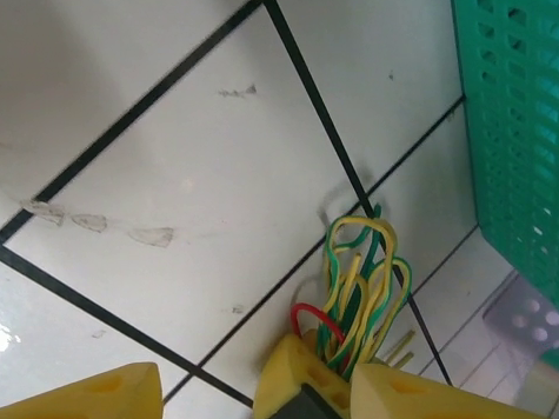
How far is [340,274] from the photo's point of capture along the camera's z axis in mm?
205

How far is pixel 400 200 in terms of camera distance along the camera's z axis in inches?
8.67

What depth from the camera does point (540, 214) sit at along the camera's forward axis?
20.8 cm

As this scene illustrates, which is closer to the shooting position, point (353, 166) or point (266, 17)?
point (266, 17)

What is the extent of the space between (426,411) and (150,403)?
0.048 m

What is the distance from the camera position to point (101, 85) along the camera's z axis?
113 mm

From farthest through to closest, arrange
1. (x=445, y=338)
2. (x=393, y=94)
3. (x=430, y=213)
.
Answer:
1. (x=445, y=338)
2. (x=430, y=213)
3. (x=393, y=94)

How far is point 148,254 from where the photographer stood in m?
0.146

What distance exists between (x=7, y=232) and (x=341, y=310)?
13.9cm

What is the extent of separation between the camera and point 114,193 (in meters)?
0.129

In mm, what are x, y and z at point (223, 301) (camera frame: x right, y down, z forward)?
(-22, 36, 178)

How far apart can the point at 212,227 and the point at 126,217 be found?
0.104 ft

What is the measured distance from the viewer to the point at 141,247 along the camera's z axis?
14.3 centimetres

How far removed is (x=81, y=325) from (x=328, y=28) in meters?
0.122

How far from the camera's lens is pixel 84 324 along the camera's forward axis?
0.468ft

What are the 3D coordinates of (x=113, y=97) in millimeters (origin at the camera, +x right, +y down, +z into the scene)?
(-42, -29, 116)

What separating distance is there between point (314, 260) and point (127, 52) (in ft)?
0.390

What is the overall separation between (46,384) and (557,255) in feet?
0.707

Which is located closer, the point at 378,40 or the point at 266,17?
the point at 266,17

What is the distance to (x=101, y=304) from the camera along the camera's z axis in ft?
0.471

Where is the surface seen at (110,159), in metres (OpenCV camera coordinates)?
(-0.046, -0.014, 0.123)

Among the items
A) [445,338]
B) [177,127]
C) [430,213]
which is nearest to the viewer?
[177,127]

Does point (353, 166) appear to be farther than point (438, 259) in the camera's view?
No
